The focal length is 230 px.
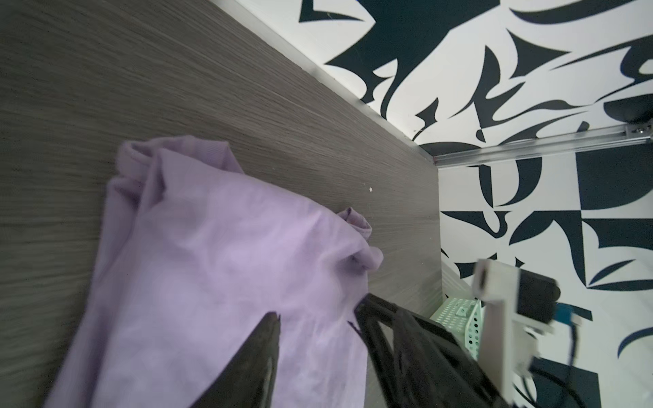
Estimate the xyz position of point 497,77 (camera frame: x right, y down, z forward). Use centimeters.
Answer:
(24.4, -16.6, 34.1)

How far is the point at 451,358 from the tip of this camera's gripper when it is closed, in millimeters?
112

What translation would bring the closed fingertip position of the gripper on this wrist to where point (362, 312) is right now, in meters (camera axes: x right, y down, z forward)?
(0.024, 0.037, 0.091)

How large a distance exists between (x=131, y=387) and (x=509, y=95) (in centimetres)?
55.1

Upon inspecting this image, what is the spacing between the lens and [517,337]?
6.69 inches

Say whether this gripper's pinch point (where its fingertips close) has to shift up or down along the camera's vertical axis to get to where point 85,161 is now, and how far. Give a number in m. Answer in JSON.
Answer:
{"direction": "up", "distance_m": 0.068}

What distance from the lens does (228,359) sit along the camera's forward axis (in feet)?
0.50

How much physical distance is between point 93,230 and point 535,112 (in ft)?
2.09

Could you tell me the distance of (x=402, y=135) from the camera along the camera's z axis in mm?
501

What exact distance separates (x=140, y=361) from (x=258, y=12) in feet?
0.91

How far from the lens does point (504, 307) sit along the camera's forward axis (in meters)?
0.17

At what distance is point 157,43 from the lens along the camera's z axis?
147 millimetres

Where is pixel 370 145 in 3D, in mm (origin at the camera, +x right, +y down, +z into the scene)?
(58, -75, 361)

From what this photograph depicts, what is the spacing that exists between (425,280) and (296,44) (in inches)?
19.94

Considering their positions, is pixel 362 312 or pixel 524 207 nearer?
pixel 362 312

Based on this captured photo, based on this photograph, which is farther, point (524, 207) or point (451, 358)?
point (524, 207)

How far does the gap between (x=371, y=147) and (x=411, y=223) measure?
20.1 cm

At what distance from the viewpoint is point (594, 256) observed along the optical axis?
0.51 meters

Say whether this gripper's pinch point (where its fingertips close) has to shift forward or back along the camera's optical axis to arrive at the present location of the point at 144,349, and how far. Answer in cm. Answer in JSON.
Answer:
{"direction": "forward", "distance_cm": 2.8}

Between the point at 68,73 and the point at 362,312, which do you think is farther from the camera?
the point at 362,312

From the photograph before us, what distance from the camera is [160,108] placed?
0.14 metres

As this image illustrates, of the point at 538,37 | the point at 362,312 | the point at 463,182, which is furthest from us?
the point at 463,182

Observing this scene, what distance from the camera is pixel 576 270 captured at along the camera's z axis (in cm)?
52.6

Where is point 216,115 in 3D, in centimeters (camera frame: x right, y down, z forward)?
(-9.0, -5.8, 17.4)

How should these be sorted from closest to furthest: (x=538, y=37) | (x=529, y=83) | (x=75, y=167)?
(x=75, y=167) < (x=538, y=37) < (x=529, y=83)

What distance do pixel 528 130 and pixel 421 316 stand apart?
0.57m

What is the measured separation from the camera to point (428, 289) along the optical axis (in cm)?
54.0
